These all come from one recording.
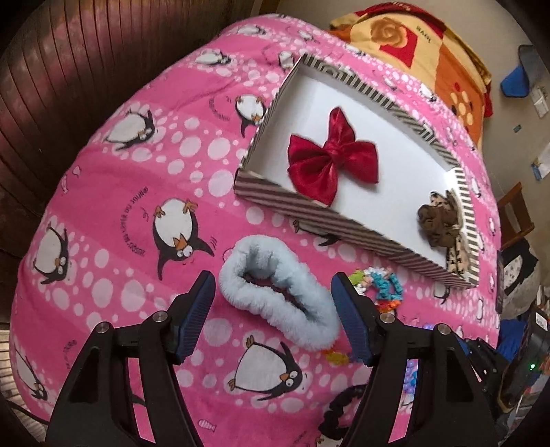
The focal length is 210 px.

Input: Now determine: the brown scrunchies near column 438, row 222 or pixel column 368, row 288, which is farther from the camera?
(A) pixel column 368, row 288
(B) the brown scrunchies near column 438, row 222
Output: (B) the brown scrunchies near column 438, row 222
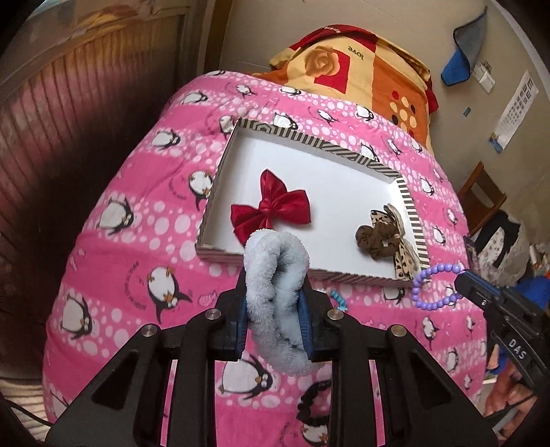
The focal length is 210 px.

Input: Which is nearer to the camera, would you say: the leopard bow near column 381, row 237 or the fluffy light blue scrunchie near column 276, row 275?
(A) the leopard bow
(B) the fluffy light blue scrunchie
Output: (B) the fluffy light blue scrunchie
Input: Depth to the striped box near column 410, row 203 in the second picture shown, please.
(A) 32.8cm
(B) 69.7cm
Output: (A) 32.8cm
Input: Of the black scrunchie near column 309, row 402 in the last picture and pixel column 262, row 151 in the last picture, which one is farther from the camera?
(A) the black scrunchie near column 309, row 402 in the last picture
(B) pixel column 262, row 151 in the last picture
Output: (B) pixel column 262, row 151 in the last picture
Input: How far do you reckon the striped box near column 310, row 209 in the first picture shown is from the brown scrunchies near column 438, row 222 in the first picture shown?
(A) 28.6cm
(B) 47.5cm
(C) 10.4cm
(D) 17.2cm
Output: (D) 17.2cm
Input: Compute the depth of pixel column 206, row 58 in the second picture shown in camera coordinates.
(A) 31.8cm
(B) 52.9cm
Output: (B) 52.9cm
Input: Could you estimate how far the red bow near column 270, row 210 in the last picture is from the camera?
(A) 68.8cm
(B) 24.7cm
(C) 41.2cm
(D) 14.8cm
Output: (B) 24.7cm
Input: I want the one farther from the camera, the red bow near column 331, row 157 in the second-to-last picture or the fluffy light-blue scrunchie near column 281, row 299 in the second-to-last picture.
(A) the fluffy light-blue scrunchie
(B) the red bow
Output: (B) the red bow
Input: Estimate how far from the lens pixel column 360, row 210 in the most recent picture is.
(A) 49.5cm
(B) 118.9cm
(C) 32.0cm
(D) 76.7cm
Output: (C) 32.0cm
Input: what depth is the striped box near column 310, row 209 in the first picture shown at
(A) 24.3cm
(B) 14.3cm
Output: (B) 14.3cm
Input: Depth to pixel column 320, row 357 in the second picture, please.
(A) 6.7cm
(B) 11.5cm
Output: (A) 6.7cm
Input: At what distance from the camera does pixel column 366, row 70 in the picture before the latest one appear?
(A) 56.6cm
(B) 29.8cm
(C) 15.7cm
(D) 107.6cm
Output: (B) 29.8cm
